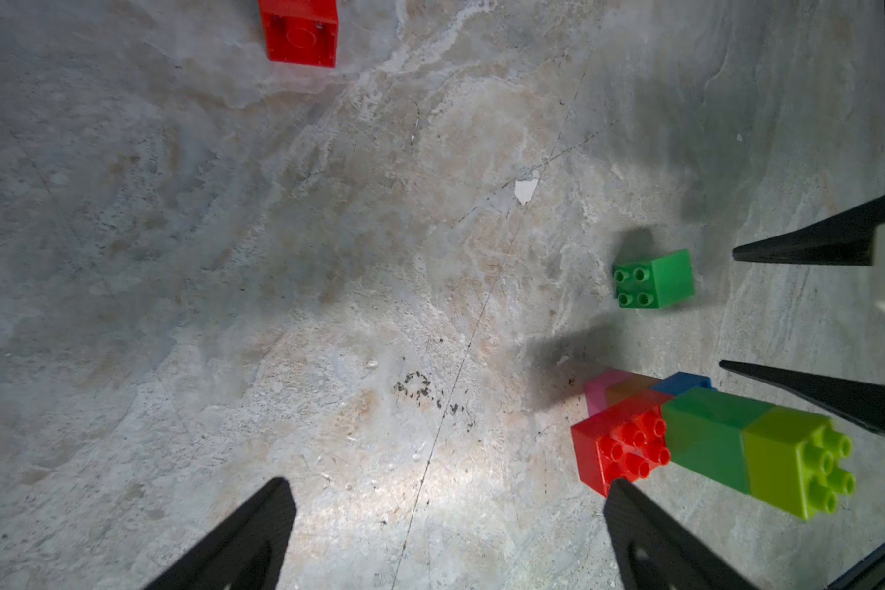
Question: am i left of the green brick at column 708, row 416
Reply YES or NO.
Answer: YES.

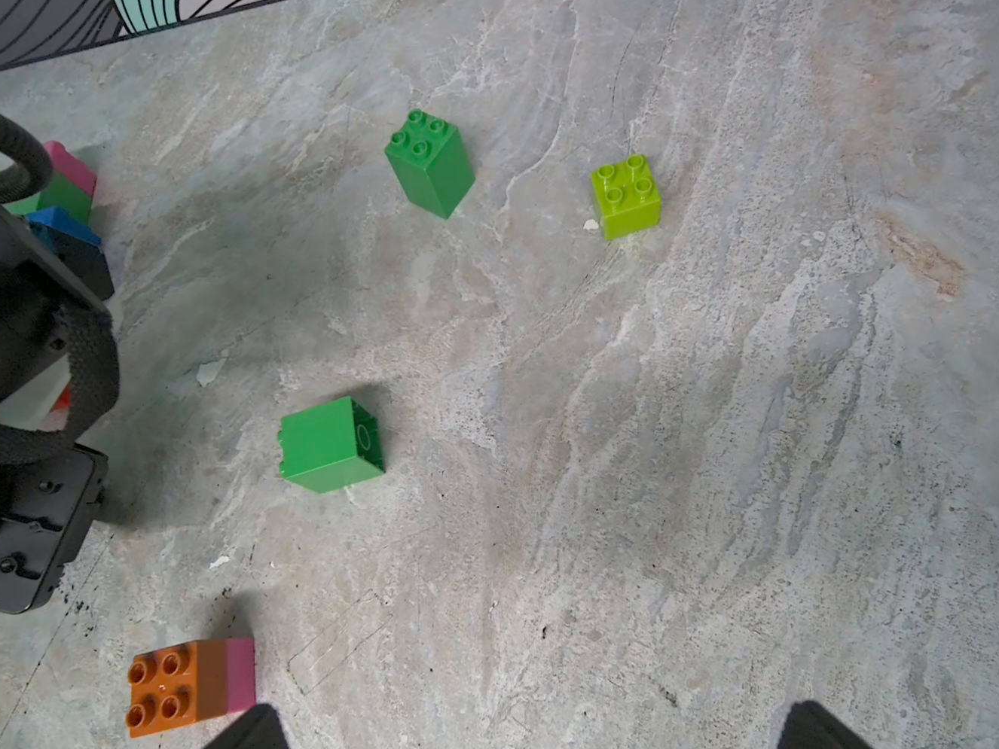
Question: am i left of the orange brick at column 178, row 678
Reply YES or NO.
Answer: NO.

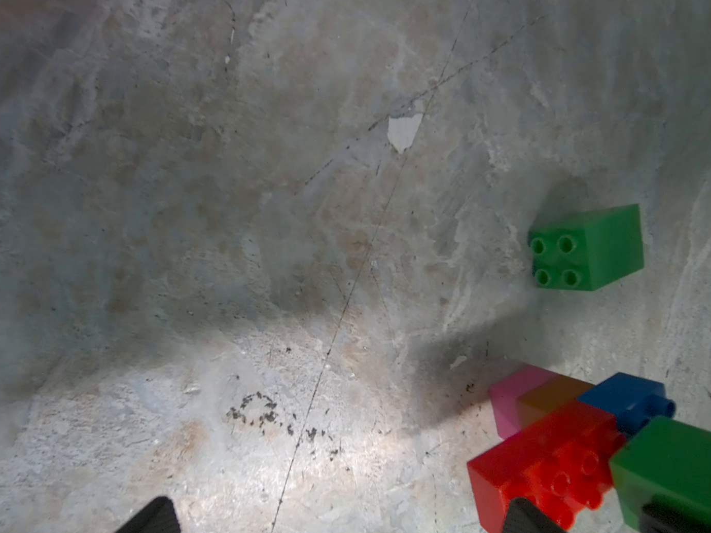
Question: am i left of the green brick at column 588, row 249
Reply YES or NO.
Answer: YES.

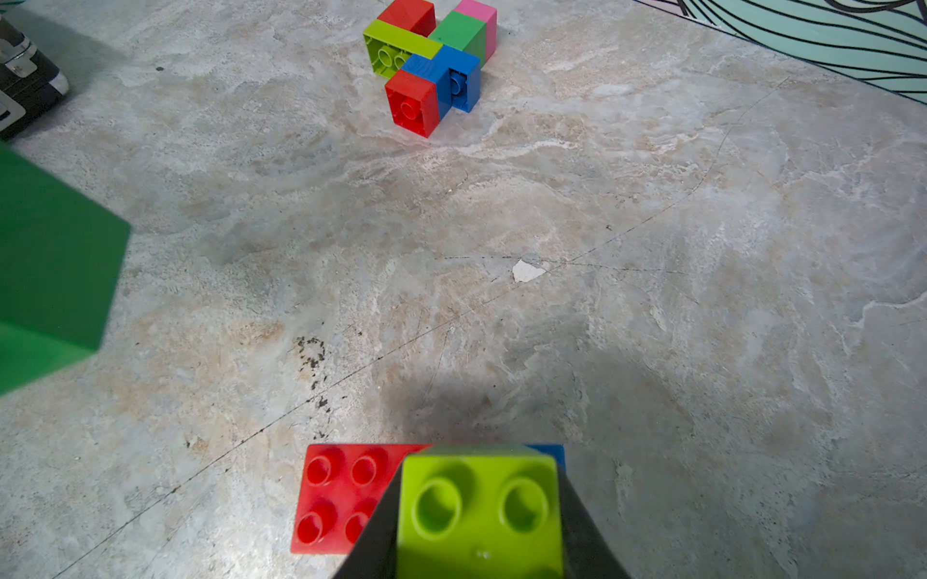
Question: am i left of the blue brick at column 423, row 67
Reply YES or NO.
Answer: NO.

